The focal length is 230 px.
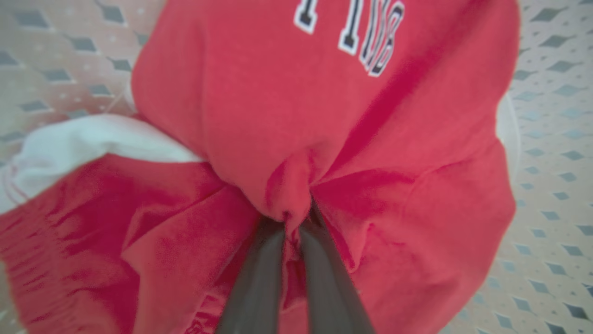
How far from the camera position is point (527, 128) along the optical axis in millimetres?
168

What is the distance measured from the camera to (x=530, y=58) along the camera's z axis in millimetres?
149

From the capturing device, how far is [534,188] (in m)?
0.18

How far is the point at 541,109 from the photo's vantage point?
16.2 cm

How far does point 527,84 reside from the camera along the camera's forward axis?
156 millimetres

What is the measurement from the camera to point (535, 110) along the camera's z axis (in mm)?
163

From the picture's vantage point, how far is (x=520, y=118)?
0.543ft
